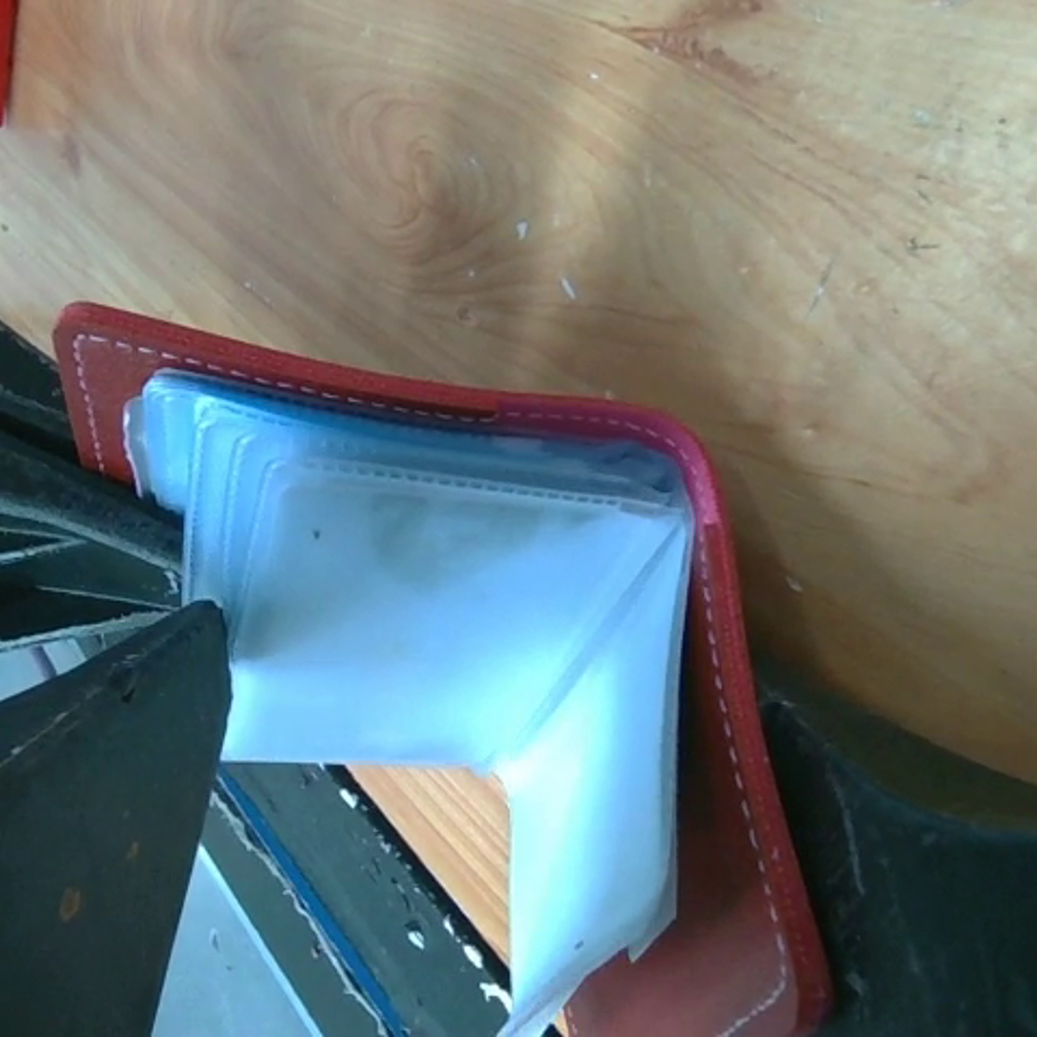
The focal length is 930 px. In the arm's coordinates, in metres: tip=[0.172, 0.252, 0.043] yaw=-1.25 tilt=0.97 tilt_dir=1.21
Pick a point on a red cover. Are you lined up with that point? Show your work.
Red cover: at (729, 977)
Spot straight below the gripper: (450, 625)
Gap right in the image ≈ 0.059 m
Gap up in the image ≈ -0.026 m
Image right, in the arm's axes = (cos(yaw), sin(yaw)) = (cos(-1.25), sin(-1.25)) = (0.315, -0.949)
Image up, in the arm's axes = (-sin(yaw), cos(yaw)) = (0.949, 0.315)
Move = gap right × image right + gap up × image up = 0.059 × (0.315, -0.949) + (-0.026) × (0.949, 0.315) = (-0.006, -0.064) m
Target = tip + move = (0.172, 0.252) + (-0.006, -0.064) = (0.166, 0.188) m
Distance to move = √((-0.006)² + (-0.064)²) = 0.064 m
Lined up (within 0.02 m)? 0.064 ≥ 0.02, so no
